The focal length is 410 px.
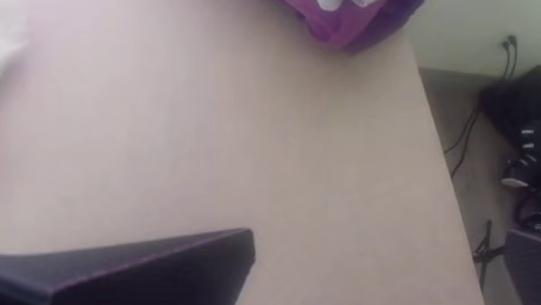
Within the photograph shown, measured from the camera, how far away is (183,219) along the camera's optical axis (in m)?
0.278

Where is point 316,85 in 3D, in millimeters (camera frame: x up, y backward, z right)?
(57, -345, 39)

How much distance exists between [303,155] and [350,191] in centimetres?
4.5

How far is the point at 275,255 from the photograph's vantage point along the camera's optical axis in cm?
28.0

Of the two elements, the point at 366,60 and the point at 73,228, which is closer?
the point at 73,228

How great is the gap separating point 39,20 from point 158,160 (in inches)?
7.14

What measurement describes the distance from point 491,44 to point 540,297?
1.455 meters

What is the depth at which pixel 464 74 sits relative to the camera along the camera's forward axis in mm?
1437

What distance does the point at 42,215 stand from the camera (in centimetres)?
25.7

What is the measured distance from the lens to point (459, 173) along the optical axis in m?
1.379

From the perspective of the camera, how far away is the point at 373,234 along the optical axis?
29.9 cm

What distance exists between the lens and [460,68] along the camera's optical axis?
140.6cm

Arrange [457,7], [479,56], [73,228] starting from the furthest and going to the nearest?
[479,56], [457,7], [73,228]

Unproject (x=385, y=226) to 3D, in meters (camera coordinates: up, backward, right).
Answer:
(-0.058, -0.303, 0.087)

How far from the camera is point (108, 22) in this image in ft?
1.085

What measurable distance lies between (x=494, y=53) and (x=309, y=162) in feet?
4.332

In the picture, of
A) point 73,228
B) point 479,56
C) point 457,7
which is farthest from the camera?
point 479,56

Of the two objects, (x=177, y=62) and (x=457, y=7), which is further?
(x=457, y=7)

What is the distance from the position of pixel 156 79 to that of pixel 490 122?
60.93 inches

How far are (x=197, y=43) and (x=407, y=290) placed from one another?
0.261 metres

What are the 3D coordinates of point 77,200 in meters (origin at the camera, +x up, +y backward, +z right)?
(-0.034, -0.267, -0.140)

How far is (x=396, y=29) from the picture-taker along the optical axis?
38.5 cm

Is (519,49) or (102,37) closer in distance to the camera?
(102,37)
